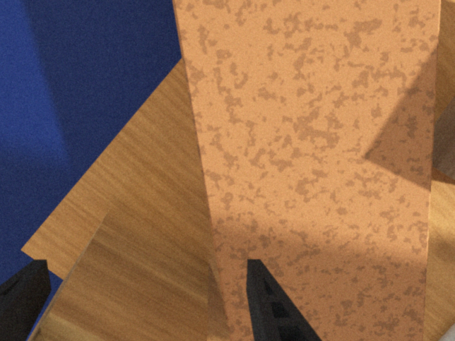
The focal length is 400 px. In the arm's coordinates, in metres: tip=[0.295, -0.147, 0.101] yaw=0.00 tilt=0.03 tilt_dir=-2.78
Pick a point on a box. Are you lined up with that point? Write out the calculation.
Box: pixel (318, 163)
Going straight down, the gripper lands at: (165, 208)
Error right in the picture ≈ 0.054 m
Error up in the picture ≈ 0.030 m
Picture right, in the arm's axes = (cos(yaw), sin(yaw)) = (cos(0.00), sin(0.00)) = (1.000, 0.000)
Picture up, in the arm's axes = (-sin(yaw), cos(yaw)) = (0.000, 1.000)
Move = error right × picture right + error up × picture up = 0.054 × (1.000, 0.000) + 0.030 × (0.000, 1.000) = (0.054, 0.030) m
Goal = tip + move = (0.295, -0.147) + (0.054, 0.030) = (0.349, -0.117) m
Length of the move = √(0.054² + 0.030²) = 0.062 m
Lined up (within 0.02 m)? 0.062 ≥ 0.02, so no
